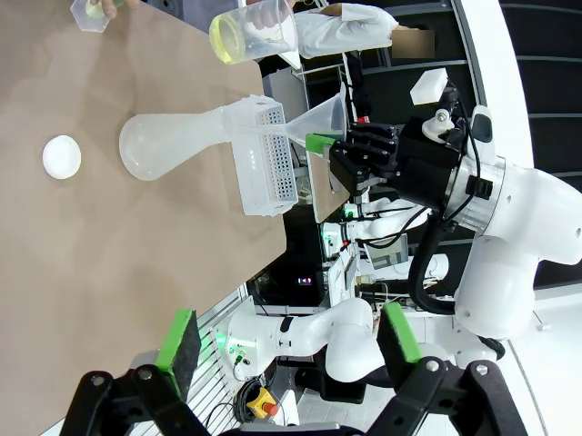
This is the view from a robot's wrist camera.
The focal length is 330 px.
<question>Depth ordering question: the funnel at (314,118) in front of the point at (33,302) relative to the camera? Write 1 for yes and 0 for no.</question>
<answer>0</answer>
